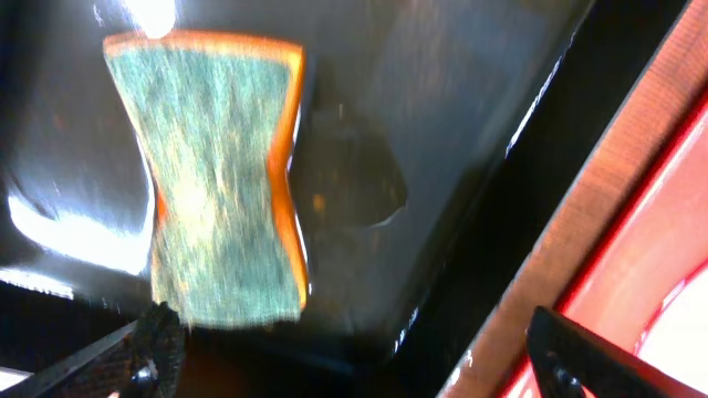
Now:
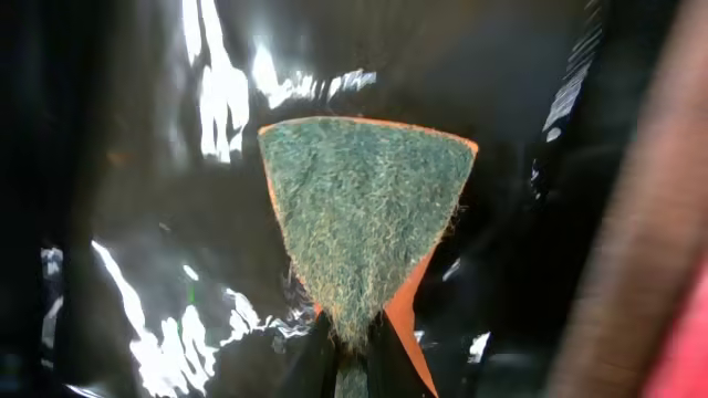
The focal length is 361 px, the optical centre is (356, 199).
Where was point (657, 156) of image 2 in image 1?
[638, 96]
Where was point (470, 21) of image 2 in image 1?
out of view
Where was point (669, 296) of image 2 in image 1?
[612, 214]
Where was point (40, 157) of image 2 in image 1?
out of view
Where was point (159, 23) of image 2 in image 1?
out of view
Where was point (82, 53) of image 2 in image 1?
out of view
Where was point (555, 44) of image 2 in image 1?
out of view
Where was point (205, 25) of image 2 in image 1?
out of view
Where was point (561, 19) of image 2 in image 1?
out of view
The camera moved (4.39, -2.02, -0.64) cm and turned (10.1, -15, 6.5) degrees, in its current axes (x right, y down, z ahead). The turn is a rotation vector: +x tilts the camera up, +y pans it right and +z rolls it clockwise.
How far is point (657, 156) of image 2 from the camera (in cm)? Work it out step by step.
Match in image 1: (638, 96)
Lens distortion: small
Without the rotation = (638, 96) rotated by (-10.1, 15, -6.5) degrees = (797, 99)
Parallax in x = 797 - 657 = 140 px
Pixels from centre = 797 - 356 = 441 px
Depth = (focal length × move right - pixels from centre × move ahead) / parallax = (361 × 4.39 - 441 × (-0.64)) / 140 = (1584.79 - (-282.24)) / 140 = 1867.03 / 140 = 13.3 cm
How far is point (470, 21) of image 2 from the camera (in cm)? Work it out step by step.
Match in image 1: out of view, so can't triangulate
Depth ≈ 12.9 cm
